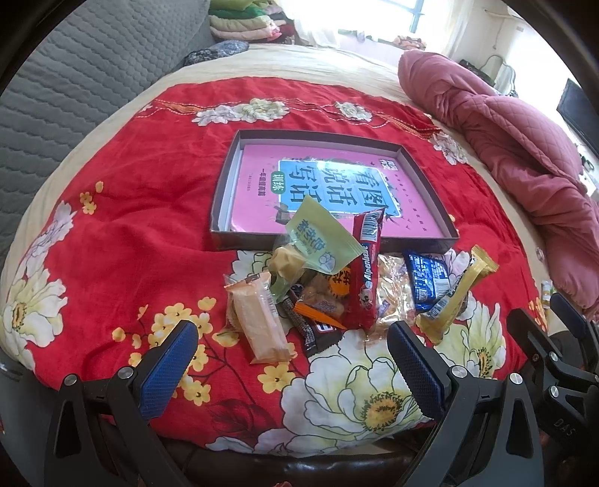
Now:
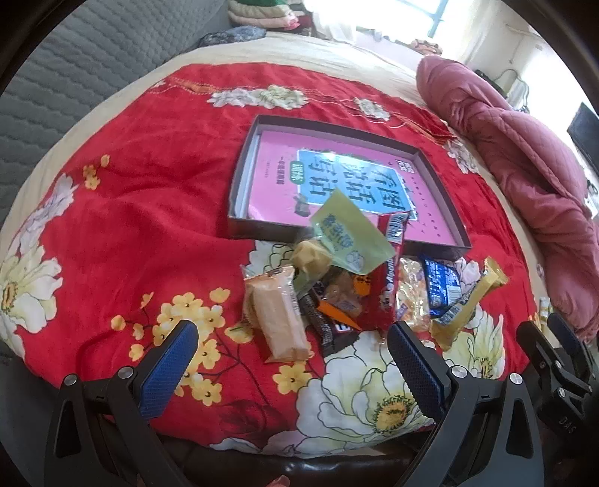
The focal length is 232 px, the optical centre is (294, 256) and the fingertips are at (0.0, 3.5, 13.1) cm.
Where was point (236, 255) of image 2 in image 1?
[221, 266]
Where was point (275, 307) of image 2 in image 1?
[254, 311]
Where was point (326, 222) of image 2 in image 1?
[300, 228]
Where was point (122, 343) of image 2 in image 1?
[123, 352]
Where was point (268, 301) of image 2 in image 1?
[247, 306]
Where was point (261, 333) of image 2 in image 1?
[244, 336]
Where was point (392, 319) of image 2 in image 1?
[373, 316]
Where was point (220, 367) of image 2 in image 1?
[208, 369]
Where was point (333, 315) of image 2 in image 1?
[313, 316]
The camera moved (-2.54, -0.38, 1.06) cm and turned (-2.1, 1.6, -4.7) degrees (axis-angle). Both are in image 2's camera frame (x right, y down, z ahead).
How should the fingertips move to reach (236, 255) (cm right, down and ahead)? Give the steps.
Match in image 1: (221, 266)
Lens distortion: too large to triangulate
Depth: about 20.5 cm
Right of the camera = (x - centre x) * depth / focal length = (236 - 294) * 20.5 / 232 = -5.1 cm
Down from the camera = (y - centre y) * depth / focal length = (255 - 256) * 20.5 / 232 = -0.1 cm
Offset = (right, down, depth) - fingertips = (-5.1, -0.1, 20.5) - (0.0, 3.5, 13.1) = (-5.1, -3.6, 7.4) cm
Between the fingers? no
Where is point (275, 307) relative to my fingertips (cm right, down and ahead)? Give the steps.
Match in image 1: (254, 311)
Lens distortion: small
Corrected for the turn = (254, 311) rotated by (2.1, -1.6, 4.7) degrees = (244, 299)
Parallax in x = 244 - 275 = -31 px
Pixels from centre = 244 - 294 = -50 px
Depth = (focal length * move right - pixels from centre * move ahead) / parallax = (232 * (-2.54) - (-50) * 1.06) / (-31) = (-589.28 - (-53)) / (-31) = -536.28 / (-31) = 17.3 cm
Right of the camera = (x - centre x) * depth / focal length = (275 - 294) * 17.3 / 232 = -1.4 cm
Down from the camera = (y - centre y) * depth / focal length = (307 - 256) * 17.3 / 232 = 3.8 cm
Offset = (right, down, depth) - fingertips = (-1.4, 3.8, 17.3) - (0.0, 3.5, 13.1) = (-1.4, 0.3, 4.2) cm
Between the fingers? no
